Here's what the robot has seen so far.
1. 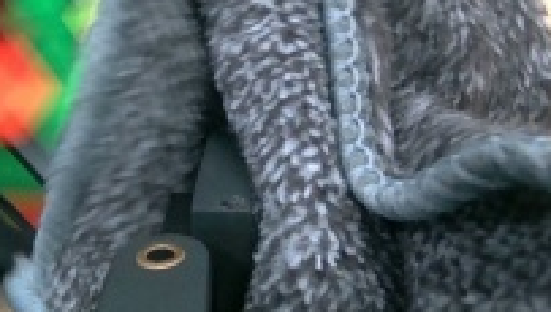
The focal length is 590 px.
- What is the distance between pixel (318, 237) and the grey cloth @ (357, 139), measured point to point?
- 14 millimetres
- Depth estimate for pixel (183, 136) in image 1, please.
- 92 millimetres
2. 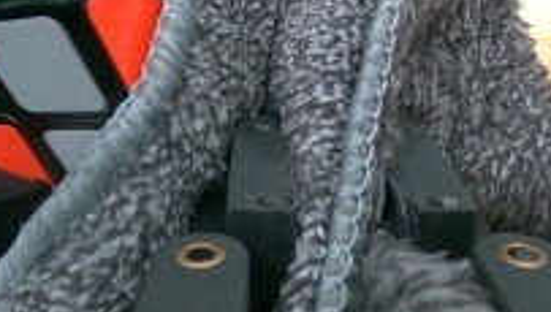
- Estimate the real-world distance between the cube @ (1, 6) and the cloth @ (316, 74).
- 53 millimetres
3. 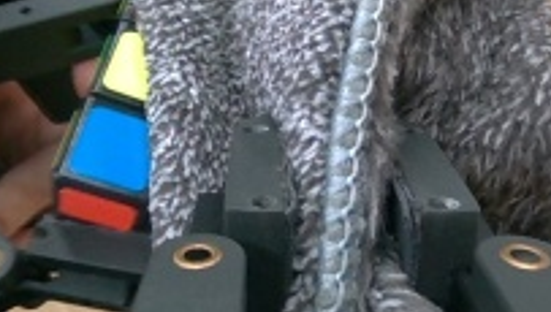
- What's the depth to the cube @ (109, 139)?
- 156 millimetres
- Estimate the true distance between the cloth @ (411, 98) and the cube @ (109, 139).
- 88 millimetres
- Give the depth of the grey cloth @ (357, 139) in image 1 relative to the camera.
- 79 millimetres
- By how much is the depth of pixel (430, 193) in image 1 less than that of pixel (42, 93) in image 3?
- 112 millimetres
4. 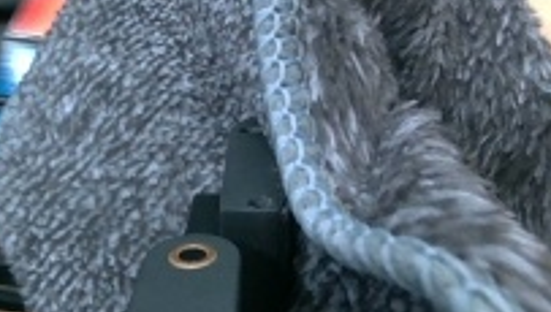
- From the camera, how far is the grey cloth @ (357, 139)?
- 87 millimetres
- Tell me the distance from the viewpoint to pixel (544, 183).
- 113 millimetres
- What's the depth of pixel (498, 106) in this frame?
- 113 millimetres
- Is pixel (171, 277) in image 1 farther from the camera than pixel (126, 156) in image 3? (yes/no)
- no
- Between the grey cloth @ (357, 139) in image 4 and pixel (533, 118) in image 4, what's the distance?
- 46 millimetres
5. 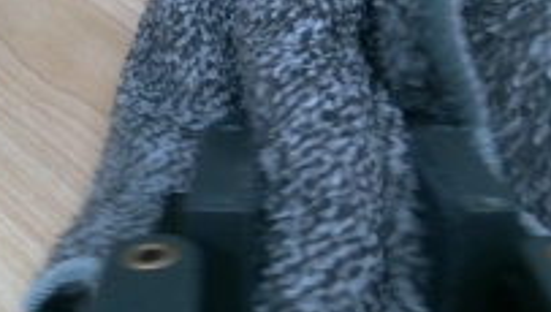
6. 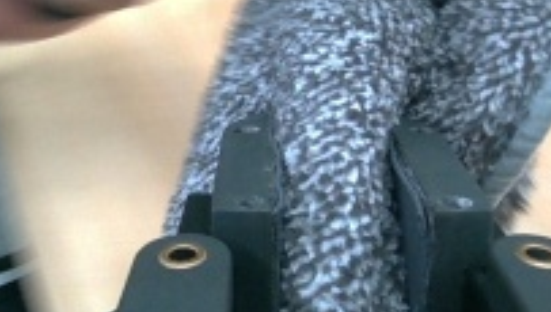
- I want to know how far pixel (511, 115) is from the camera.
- 104 millimetres
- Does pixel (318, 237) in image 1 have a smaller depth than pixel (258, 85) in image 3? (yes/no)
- yes
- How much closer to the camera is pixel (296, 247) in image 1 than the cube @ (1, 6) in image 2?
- 21 millimetres
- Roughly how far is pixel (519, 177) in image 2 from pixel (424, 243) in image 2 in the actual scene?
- 36 millimetres
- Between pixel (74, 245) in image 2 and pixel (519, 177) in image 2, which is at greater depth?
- pixel (519, 177) in image 2
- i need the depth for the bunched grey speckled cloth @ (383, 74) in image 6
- 104 millimetres
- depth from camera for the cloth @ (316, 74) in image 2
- 91 millimetres
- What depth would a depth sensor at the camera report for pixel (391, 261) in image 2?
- 75 millimetres
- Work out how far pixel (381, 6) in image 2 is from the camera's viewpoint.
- 93 millimetres
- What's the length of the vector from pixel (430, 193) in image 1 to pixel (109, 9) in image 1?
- 54 millimetres
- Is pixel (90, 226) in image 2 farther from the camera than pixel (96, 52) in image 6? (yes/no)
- no
